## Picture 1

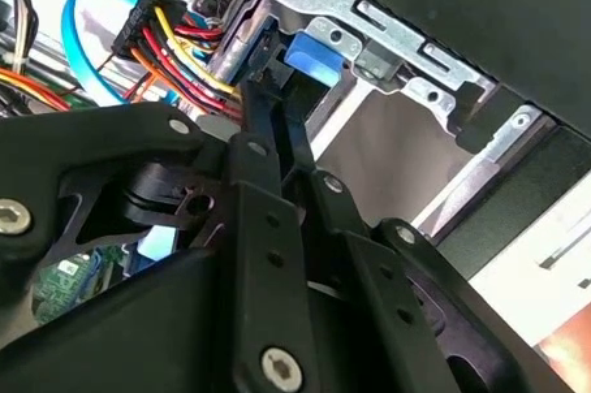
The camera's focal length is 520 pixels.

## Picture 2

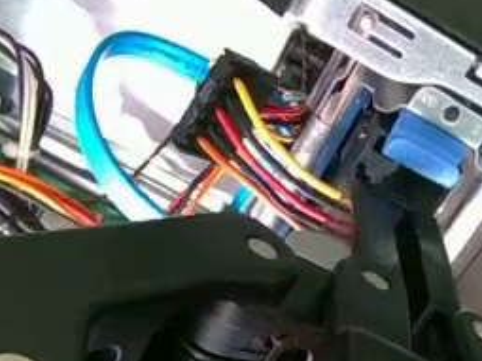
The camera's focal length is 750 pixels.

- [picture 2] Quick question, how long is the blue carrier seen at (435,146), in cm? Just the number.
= 1.7
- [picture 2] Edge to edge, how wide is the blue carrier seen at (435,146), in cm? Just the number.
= 1.0
